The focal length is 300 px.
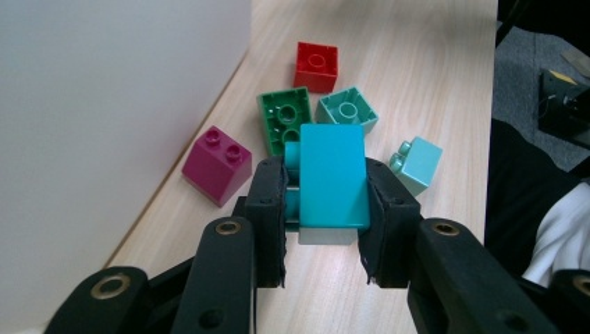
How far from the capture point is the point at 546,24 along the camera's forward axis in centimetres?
116.8

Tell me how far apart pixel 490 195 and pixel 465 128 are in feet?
0.318

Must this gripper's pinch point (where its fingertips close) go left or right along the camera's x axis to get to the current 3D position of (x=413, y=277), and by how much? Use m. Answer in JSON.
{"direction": "right", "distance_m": 0.020}

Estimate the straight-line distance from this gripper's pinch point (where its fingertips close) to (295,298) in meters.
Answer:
0.092

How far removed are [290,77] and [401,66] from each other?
0.103m

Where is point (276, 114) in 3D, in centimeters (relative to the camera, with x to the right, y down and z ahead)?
(-1.2, -3.5, 20.0)

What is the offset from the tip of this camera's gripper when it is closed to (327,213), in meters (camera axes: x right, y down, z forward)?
(0.000, 0.006, -0.023)

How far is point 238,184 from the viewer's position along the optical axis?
0.192 m

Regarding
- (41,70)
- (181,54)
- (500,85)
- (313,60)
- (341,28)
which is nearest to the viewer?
(41,70)

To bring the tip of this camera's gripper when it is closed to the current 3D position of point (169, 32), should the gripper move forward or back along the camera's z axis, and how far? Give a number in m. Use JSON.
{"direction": "forward", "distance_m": 0.020}

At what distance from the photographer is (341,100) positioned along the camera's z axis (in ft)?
0.732

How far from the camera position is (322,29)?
27.8 centimetres

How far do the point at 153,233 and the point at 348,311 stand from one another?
0.124 metres

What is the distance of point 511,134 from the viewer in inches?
13.34

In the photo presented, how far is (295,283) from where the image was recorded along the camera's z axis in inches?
7.01

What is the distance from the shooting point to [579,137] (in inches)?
43.33

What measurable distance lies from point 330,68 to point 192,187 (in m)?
0.135

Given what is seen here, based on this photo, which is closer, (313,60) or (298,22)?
(313,60)

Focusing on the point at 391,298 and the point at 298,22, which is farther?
the point at 298,22

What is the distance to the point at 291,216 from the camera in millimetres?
94

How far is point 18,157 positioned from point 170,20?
0.254 ft

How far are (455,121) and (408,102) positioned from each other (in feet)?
0.137

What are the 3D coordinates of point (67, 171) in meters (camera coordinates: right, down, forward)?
(-0.085, 0.002, 0.112)

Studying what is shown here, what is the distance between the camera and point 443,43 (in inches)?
11.41

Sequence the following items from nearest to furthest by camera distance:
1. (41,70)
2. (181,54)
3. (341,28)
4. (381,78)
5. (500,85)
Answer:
(41,70) < (181,54) < (381,78) < (341,28) < (500,85)

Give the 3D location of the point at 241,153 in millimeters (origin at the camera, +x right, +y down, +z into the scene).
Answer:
(-31, -8, 176)

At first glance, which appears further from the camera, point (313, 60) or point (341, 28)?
point (341, 28)
